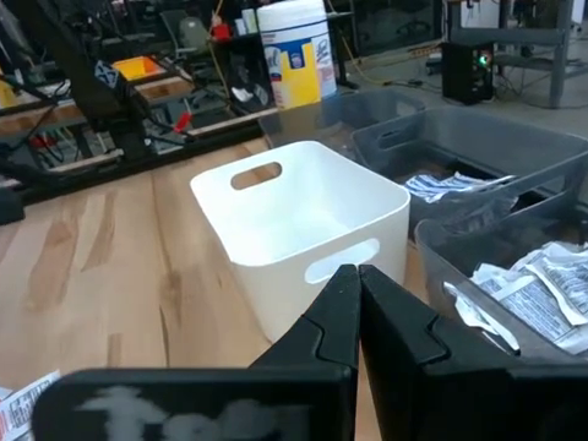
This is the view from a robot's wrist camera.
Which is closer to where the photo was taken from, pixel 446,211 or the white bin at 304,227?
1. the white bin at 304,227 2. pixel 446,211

2.

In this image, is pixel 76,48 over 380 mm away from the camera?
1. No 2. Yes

2.

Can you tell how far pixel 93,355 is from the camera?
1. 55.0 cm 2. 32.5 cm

2.

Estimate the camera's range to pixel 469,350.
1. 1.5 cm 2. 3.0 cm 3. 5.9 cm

3.

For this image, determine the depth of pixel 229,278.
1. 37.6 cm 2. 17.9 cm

1.

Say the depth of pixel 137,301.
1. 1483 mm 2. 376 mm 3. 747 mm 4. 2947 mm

2.

